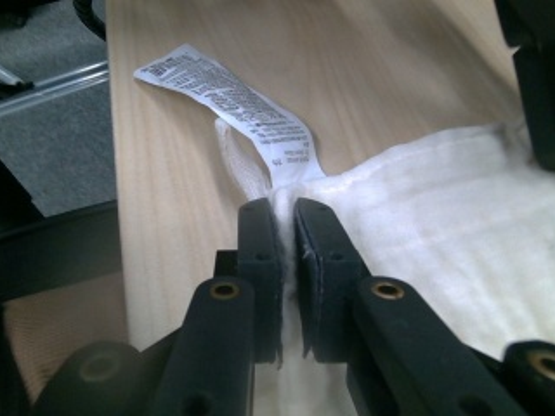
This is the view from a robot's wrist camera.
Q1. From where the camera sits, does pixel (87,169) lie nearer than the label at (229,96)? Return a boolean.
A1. false

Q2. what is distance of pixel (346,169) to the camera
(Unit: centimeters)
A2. About 13.0 cm from the camera.

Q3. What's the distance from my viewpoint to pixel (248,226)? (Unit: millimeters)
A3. Roughly 89 mm from the viewpoint.

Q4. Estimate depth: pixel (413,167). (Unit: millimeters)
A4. Approximately 111 mm.

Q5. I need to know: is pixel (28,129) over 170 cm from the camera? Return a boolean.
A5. false

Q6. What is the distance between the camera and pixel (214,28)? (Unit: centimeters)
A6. Roughly 17.0 cm.

